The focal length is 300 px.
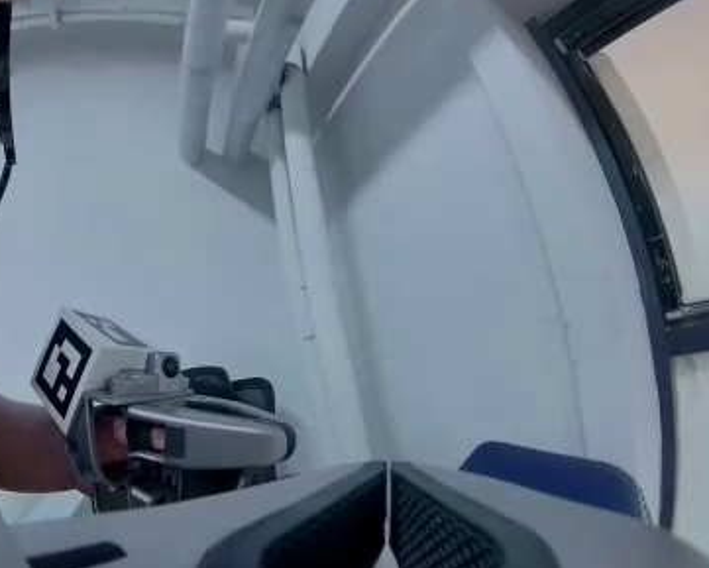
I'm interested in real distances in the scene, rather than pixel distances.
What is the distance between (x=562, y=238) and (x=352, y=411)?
63.2 centimetres

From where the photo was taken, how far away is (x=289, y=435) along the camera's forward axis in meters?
0.179

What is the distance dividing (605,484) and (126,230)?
1.486 meters

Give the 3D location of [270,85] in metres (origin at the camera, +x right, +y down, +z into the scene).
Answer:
(-0.288, -0.663, 0.908)

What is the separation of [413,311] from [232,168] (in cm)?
105.9

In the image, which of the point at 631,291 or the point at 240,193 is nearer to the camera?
the point at 631,291

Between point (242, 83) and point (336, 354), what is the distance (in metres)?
0.943

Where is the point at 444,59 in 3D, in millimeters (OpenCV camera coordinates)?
(198, -537, 609)

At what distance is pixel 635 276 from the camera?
45.4cm

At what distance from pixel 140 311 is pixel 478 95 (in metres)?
1.222

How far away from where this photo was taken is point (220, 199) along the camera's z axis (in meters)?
1.234

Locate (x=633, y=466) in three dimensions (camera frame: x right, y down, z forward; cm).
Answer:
(44.7, 28.3, 29.9)

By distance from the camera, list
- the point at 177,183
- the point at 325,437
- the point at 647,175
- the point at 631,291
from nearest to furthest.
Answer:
the point at 631,291, the point at 647,175, the point at 325,437, the point at 177,183

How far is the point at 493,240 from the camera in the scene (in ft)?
1.814

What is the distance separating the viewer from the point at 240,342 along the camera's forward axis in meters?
1.124

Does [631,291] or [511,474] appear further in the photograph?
[631,291]

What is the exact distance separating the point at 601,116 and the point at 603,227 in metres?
0.361

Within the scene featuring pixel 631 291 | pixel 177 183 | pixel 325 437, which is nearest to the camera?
pixel 631 291

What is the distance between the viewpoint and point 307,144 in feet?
2.931

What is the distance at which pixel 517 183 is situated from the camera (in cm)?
49.7

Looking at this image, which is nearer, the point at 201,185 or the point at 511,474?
the point at 511,474

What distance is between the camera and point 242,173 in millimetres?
1307

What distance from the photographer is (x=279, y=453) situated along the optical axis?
171 mm
